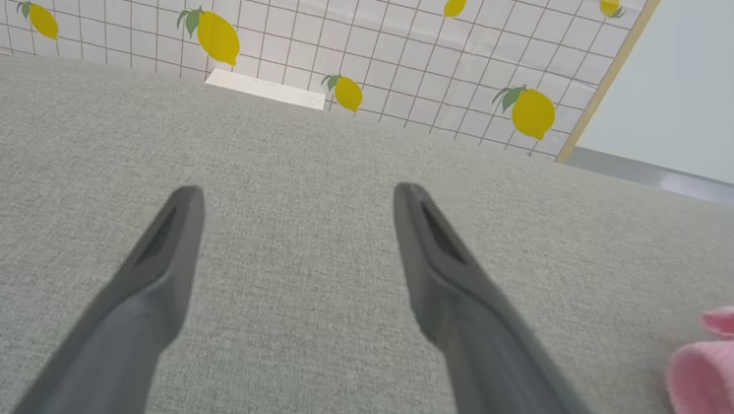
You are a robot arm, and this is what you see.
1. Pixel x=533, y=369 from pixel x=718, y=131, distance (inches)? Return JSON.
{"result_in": 51.6}
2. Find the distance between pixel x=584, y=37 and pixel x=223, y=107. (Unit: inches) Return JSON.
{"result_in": 27.5}
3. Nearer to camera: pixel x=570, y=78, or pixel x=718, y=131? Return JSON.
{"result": "pixel x=570, y=78"}
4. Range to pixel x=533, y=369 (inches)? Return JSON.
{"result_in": 2.8}
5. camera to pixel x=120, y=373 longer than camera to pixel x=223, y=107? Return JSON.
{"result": false}
